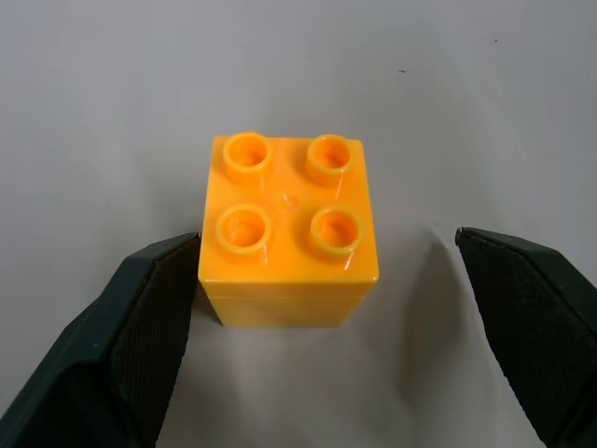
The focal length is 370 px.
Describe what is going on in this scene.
A single yellow-orange toy building brick with four studs on top sits on a plain grey surface. Two dark gripper fingers reach in from the lower left and right, with the brick between them and closer to the left finger.
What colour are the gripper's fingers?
The gripper's fingers are black.
Can you estimate how wide the yellow-orange cube at [290, 229] actually is? Answer in a sentence.
A gripper closing on the yellow-orange cube at [290, 229] needs an opening of about 1.4 inches.
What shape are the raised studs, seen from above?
The studs are round, with hollow centres.
The yellow-orange cube at [290, 229] — depth? Answer in a sentence.
The picture puts the yellow-orange cube at [290, 229] at a depth of 2.9 inches.
